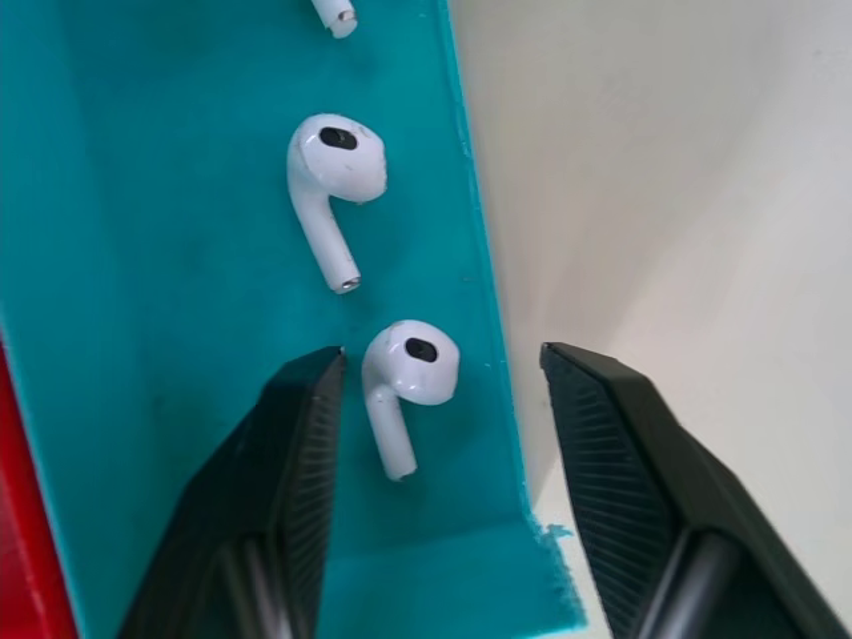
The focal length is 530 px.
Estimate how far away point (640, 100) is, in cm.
11.3
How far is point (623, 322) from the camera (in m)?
0.119
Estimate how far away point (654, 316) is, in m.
0.119
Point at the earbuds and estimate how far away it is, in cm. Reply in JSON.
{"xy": [406, 373], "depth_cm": 9.7}
